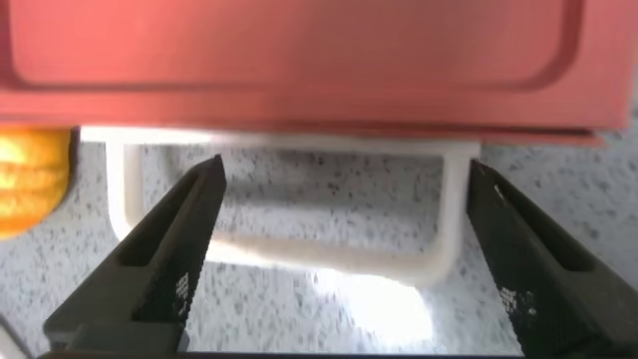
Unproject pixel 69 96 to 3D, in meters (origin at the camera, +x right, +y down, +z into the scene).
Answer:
(-0.079, -0.028, 0.102)

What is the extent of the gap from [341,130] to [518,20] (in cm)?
4.9

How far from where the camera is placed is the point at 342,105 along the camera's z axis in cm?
8.3

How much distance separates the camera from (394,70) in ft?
0.26

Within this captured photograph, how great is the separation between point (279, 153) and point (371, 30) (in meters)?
0.10

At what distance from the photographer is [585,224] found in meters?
0.14

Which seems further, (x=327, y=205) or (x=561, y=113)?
(x=327, y=205)

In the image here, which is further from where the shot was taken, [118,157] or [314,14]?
[118,157]

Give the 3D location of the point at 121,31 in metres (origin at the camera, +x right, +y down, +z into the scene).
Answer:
(-0.060, -0.047, 0.098)

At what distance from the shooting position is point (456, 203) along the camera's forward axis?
0.12 meters

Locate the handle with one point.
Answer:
(329, 261)

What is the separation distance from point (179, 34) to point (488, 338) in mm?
186

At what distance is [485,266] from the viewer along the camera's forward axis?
15.6cm

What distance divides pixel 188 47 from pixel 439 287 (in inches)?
5.95

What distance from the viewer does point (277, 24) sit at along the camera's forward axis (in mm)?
86

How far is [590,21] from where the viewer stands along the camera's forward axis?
7.2 cm

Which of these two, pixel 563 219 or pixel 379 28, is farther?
pixel 563 219

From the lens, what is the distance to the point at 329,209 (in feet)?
0.56
